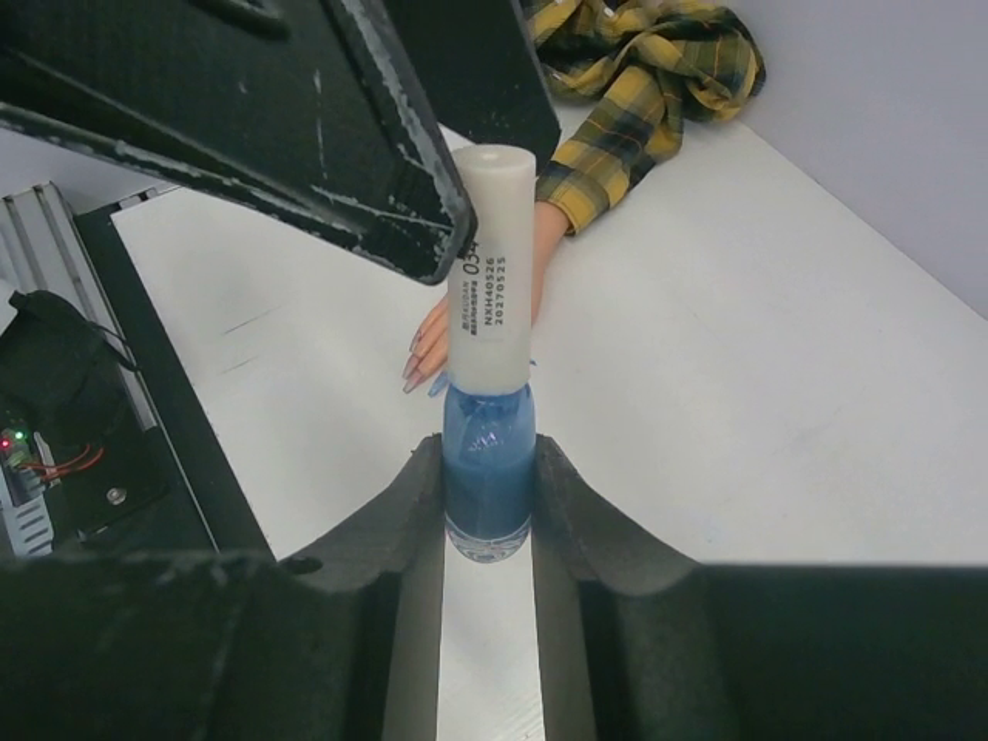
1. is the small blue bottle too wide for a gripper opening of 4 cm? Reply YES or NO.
NO
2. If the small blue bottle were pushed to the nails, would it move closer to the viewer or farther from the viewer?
farther
